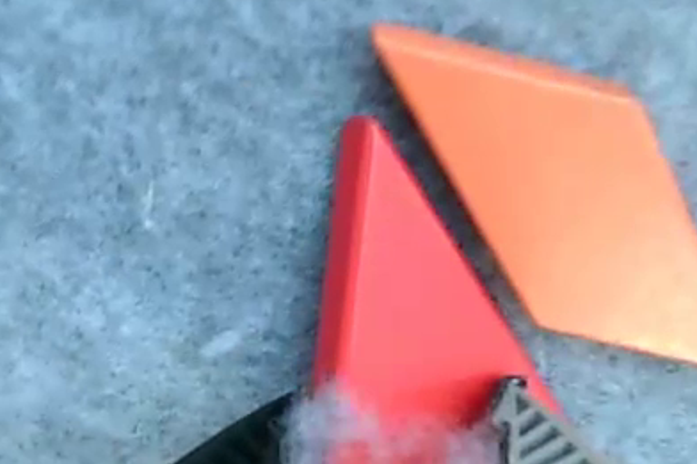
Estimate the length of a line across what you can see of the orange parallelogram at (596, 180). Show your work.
Actual size ≈ 2.5 cm
Endpoints: (488, 243), (658, 144)
Apparent size = √((658 - 488)² + (243 - 144)²) = 197 px
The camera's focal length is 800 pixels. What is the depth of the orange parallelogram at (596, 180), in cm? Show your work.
Distance = focal length · actual size / apparent size = 800 · 2.5 / 197 = 10.2 cm
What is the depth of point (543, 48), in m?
0.096
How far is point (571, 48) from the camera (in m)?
0.096
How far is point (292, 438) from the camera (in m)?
0.116
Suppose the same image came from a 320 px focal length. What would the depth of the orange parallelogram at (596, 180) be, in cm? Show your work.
Distance = focal length · actual size / apparent size = 320 · 2.5 / 197 = 4.1 cm
